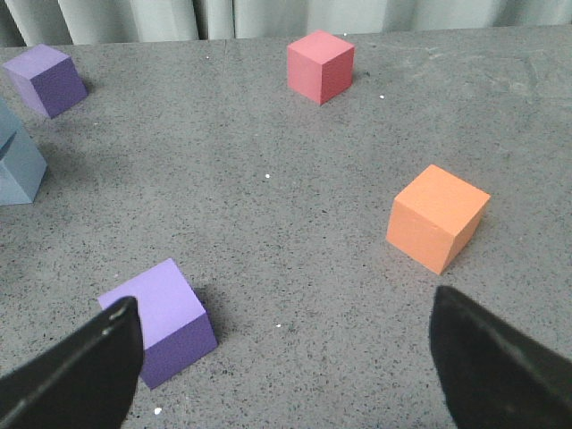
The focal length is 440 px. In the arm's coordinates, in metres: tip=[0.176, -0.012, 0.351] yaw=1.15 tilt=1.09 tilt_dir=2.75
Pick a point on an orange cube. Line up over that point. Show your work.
Orange cube: at (438, 217)
Spot straight below the gripper: below the image
Gap right in the image ≈ 0.114 m
Gap up in the image ≈ 0.184 m
Image right, in the arm's axes = (cos(yaw), sin(yaw)) = (cos(1.15), sin(1.15)) = (0.408, 0.913)
Image up, in the arm's axes = (-sin(yaw), cos(yaw)) = (-0.913, 0.408)
Move = gap right * image right + gap up * image up = 0.114 * (0.408, 0.913) + 0.184 * (-0.913, 0.408) = (-0.121, 0.179) m
Goal = tip + move = (0.176, -0.012) + (-0.121, 0.179) = (0.055, 0.167) m
Distance to move = sqrt((-0.121)^2 + 0.179^2) = 0.216 m
Lined up to begin with (within 0.02 m)? 0.216 >= 0.02, so no
